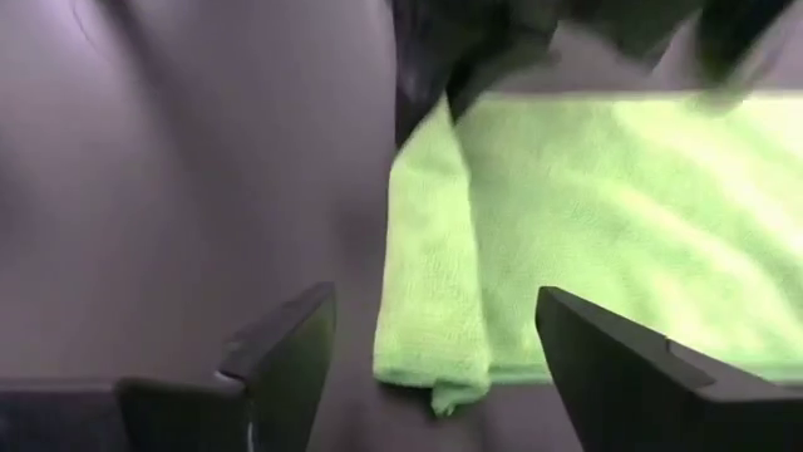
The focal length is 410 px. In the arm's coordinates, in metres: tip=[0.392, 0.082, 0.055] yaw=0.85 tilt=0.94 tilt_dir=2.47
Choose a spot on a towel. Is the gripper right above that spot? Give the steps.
Towel: pixel (432, 364)
Where the gripper would land: (439, 353)
Error right in the image ≈ -0.002 m
Error up in the image ≈ -0.005 m
Image right, in the arm's axes = (cos(yaw), sin(yaw)) = (cos(0.85), sin(0.85)) = (0.660, 0.751)
Image up, in the arm's axes = (-sin(yaw), cos(yaw)) = (-0.751, 0.660)
Move = error right × image right + error up × image up = -0.002 × (0.660, 0.751) + (-0.005) × (-0.751, 0.660) = (0.002, -0.005) m
New position = tip + move = (0.392, 0.082) + (0.002, -0.005) = (0.394, 0.077) m
Distance to move = √(0.002² + (-0.005)²) = 0.005 m
Lined up (within 0.02 m)? 0.005 < 0.02, so yes
